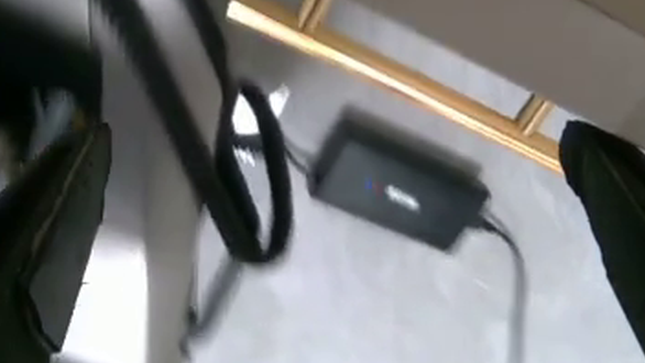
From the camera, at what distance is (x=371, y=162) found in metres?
0.758

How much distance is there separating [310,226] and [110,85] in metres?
0.433

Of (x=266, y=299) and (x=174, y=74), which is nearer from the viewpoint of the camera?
(x=174, y=74)

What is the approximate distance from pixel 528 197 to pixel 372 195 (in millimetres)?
215

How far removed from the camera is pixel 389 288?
88.6 centimetres

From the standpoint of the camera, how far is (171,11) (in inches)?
15.36

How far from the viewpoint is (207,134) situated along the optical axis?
1.468ft

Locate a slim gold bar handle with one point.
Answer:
(391, 70)

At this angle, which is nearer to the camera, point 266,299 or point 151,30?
point 151,30

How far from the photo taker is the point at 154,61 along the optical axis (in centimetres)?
38.7

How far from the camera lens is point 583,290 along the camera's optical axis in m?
0.927

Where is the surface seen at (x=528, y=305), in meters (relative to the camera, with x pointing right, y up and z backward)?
(0.313, -0.188, -0.935)

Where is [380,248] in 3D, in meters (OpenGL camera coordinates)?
(0.078, -0.092, -0.837)

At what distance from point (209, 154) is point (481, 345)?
69.0 centimetres

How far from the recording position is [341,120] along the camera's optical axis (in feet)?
2.401

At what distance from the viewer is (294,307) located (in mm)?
890

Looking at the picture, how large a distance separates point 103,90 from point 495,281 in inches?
26.31
